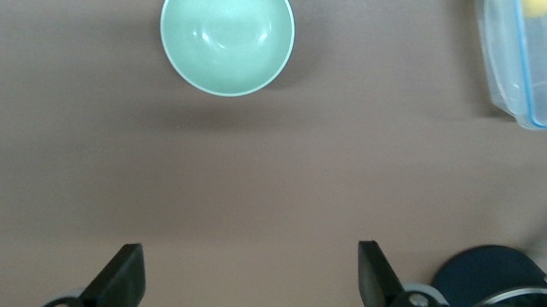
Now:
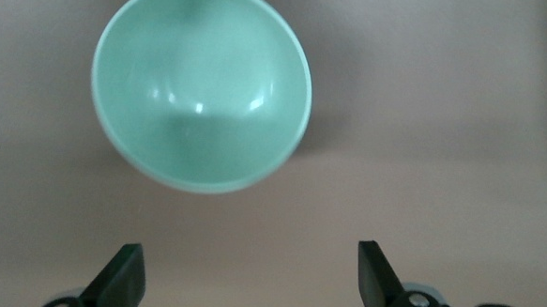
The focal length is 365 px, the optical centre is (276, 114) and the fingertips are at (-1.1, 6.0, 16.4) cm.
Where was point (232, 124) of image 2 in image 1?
[244, 56]
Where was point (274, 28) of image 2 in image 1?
out of view
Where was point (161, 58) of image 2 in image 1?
[200, 14]
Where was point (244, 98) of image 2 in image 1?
[252, 39]
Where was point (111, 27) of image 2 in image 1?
out of view
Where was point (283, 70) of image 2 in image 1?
[277, 20]
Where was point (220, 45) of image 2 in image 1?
[238, 5]
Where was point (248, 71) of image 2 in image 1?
[255, 22]
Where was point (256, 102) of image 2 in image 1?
[259, 42]
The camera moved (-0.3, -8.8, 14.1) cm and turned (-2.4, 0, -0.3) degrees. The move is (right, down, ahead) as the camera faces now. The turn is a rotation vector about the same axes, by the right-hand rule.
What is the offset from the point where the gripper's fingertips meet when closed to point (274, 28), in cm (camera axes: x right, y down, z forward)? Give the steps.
In image 1: out of view, so can't triangulate
Depth by eye ≈ 22.9 cm
Right of the camera = (x - centre x) · depth / focal length = (274 - 276) · 22.9 / 365 = -0.1 cm
Down from the camera = (y - centre y) · depth / focal length = (28 - 114) · 22.9 / 365 = -5.4 cm
Offset = (right, down, depth) - fingertips = (-0.1, -5.4, 22.9) - (-1.1, 6.0, 16.4) = (1.0, -11.4, 6.5) cm
Is that point where the fingertips would close? no
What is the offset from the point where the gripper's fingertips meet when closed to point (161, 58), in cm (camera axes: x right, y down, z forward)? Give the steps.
In image 1: (200, 14)
Lens distortion: small
Without the rotation = (200, 14) rotated by (2.4, 0, 0.3) degrees = (200, -3)
Shift in y = -3 - 58 = -61 px
Pixels from centre = -3 - 114 = -117 px
Depth = (focal length · move down - pixels from centre · move ahead) / shift = (365 · (-8.8) - (-117) · 14.1) / (-61) = (-3212 - (-1649.7)) / (-61) = -1562.3 / (-61) = 25.6 cm
Right of the camera = (x - centre x) · depth / focal length = (161 - 276) · 25.6 / 365 = -8.1 cm
Down from the camera = (y - centre y) · depth / focal length = (58 - 114) · 25.6 / 365 = -3.9 cm
Offset = (right, down, depth) - fingertips = (-8.1, -3.9, 25.6) - (-1.1, 6.0, 16.4) = (-7.0, -9.9, 9.2) cm
Is that point where the fingertips would close? no
